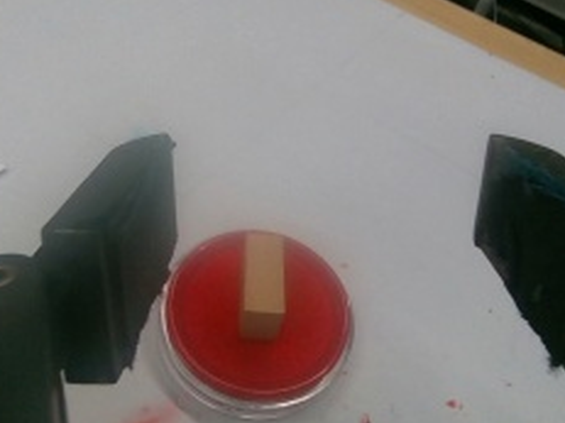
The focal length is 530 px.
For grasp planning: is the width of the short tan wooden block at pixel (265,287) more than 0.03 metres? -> No
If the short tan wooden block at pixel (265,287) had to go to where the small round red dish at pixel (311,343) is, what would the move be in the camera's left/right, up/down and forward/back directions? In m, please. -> right 0.018, down 0.025 and forward 0.012
